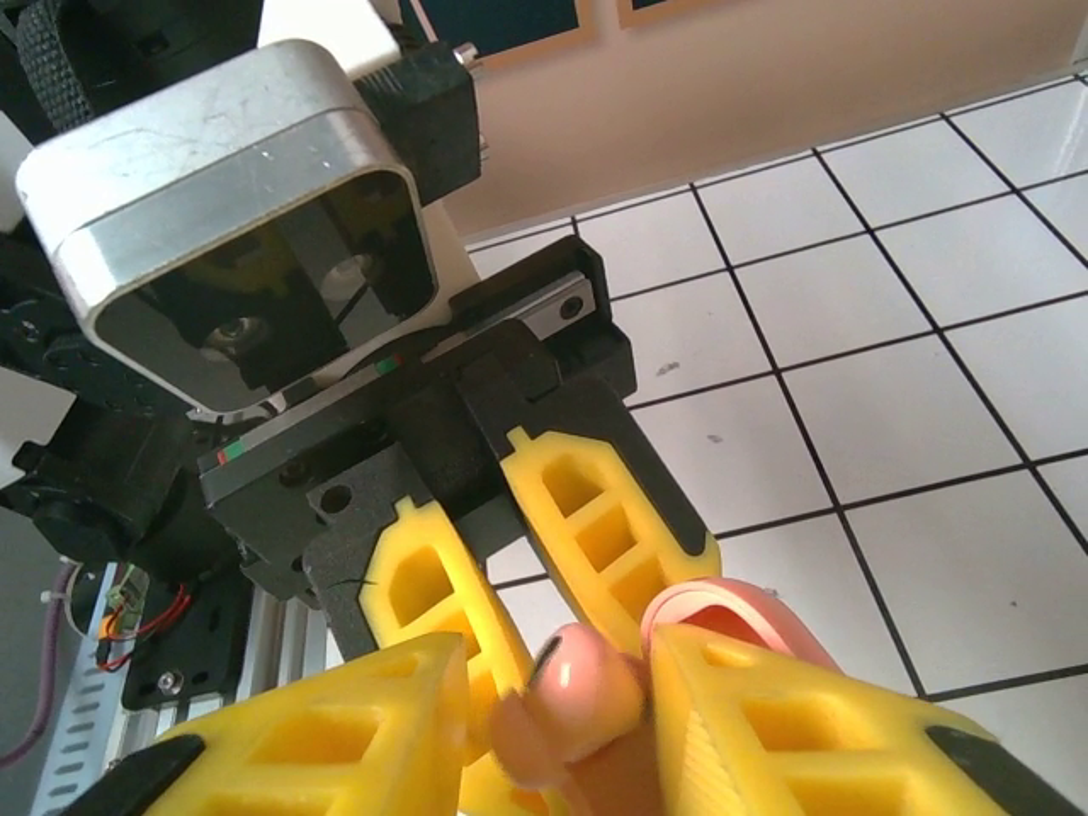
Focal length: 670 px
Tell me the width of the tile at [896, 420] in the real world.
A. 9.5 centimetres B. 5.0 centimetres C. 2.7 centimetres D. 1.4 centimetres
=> A.
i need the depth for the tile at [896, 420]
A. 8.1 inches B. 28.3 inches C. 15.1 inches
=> C.
